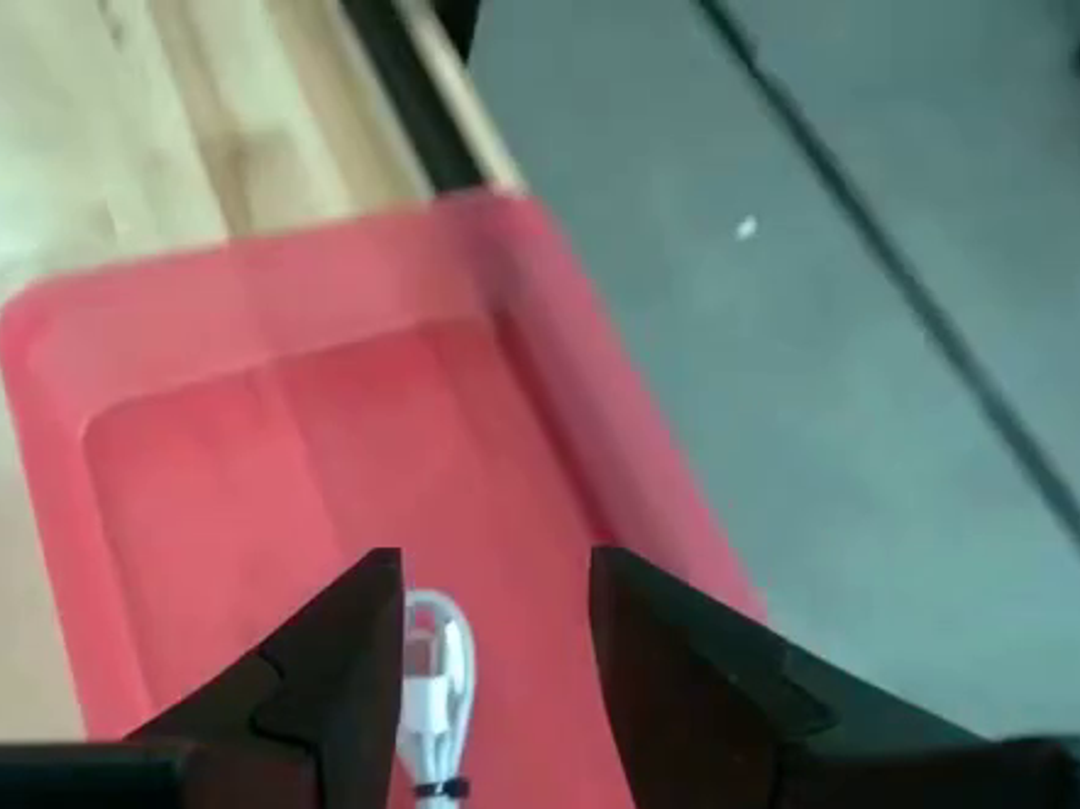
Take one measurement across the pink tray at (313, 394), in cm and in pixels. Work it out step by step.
Actual span ≈ 21.3 cm
Edge pixels: (67, 640), (699, 500)
Apparent span = √((699 − 67)² + (640 − 500)²) = 647 px
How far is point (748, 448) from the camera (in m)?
1.378
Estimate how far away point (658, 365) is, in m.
1.422
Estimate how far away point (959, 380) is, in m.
1.534
